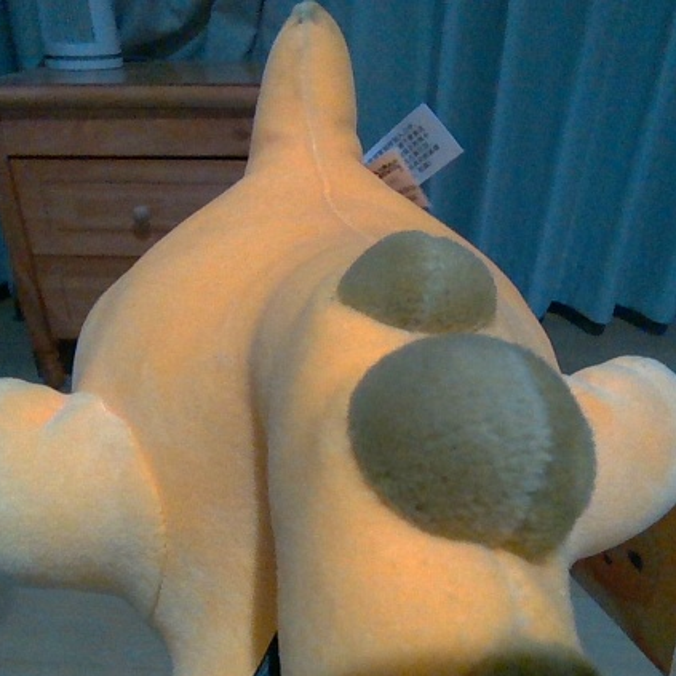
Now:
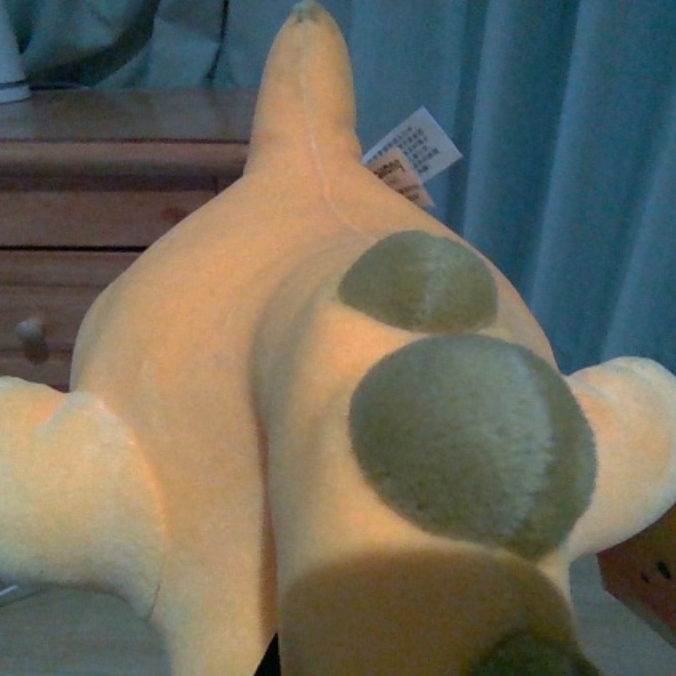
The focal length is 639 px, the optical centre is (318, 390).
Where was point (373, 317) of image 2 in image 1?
moved
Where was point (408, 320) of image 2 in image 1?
moved
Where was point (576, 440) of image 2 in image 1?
on the gripper
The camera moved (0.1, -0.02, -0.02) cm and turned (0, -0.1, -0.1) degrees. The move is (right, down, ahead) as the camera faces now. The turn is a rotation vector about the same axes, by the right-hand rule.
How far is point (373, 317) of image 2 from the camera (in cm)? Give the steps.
Match in image 1: it moved, so can't triangulate
Depth ≈ 7.6 cm
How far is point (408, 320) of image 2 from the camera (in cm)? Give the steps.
Match in image 1: it moved, so can't triangulate
Depth ≈ 7.3 cm
